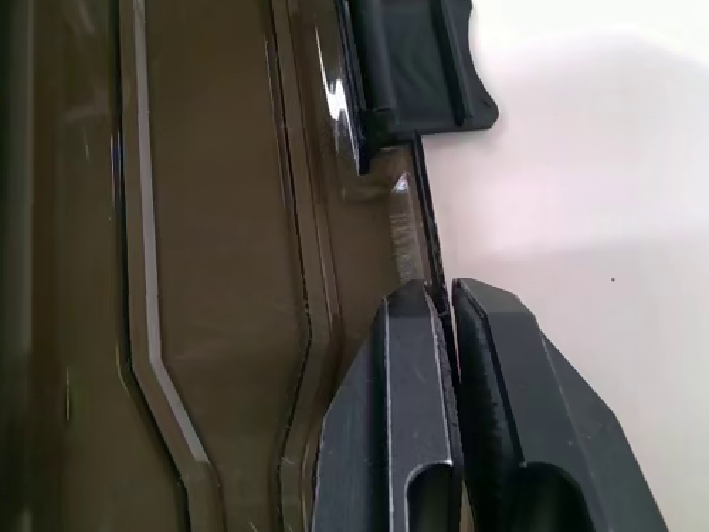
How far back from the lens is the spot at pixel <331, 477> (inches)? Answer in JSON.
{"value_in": 2.4}

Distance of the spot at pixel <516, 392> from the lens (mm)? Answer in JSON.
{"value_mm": 65}

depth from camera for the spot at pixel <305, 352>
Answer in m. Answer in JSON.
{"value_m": 0.102}

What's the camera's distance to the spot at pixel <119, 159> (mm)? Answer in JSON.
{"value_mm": 113}

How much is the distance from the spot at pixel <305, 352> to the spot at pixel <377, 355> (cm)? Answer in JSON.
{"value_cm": 3.1}

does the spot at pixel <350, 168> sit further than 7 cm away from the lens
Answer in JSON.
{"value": true}

